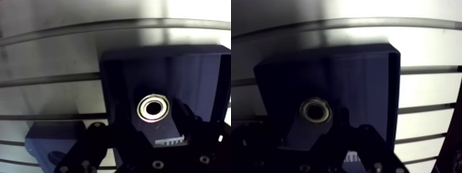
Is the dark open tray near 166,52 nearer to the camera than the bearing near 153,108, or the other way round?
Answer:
dark open tray
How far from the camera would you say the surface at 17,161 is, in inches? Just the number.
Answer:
10.1
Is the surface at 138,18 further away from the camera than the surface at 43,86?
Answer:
no
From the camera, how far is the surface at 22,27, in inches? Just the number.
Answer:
6.0
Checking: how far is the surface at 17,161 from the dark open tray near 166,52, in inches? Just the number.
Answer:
11.5
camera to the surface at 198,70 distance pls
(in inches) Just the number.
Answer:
6.5
